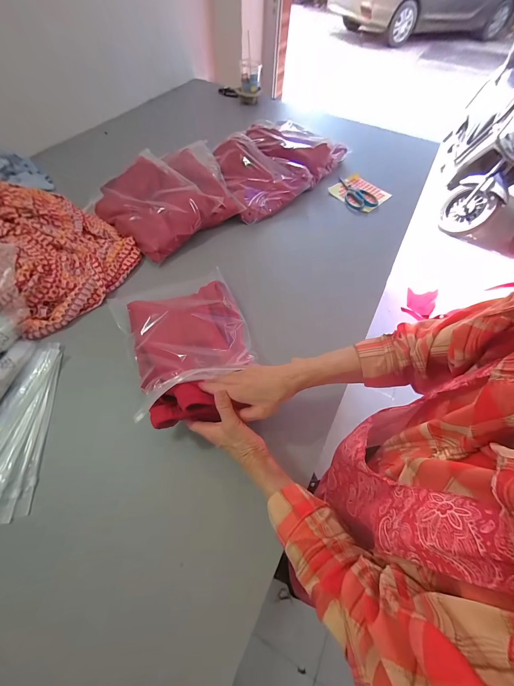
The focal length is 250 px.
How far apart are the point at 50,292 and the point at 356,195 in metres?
0.880

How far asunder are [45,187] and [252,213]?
0.652 m

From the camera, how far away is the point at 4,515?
1.188 feet

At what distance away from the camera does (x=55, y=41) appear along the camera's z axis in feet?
2.395

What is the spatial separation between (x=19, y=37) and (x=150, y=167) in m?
0.502

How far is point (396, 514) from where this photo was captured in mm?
201

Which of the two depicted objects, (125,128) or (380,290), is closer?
(380,290)

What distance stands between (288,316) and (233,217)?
0.314 metres

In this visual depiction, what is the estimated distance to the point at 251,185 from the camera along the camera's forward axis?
0.737 m

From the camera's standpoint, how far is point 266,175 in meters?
0.748

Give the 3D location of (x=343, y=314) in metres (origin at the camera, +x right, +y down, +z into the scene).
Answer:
(0.251, -0.081, 0.724)

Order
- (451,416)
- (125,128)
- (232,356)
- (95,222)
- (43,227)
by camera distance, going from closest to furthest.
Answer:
1. (451,416)
2. (232,356)
3. (43,227)
4. (95,222)
5. (125,128)

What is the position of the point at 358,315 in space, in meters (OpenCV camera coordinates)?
(0.292, -0.078, 0.720)

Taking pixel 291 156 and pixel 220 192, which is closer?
pixel 220 192

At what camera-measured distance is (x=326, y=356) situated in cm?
35.9

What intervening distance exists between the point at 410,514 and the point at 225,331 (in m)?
0.369

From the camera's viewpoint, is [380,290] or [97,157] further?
[97,157]

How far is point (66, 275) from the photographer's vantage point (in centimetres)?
53.1

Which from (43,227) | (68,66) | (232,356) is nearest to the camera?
(232,356)

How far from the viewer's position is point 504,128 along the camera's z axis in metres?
1.595

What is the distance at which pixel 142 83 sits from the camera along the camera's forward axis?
3.307 ft

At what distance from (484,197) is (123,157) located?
7.692 feet

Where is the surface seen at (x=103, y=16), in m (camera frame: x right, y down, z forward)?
(-0.460, -0.977, 0.750)
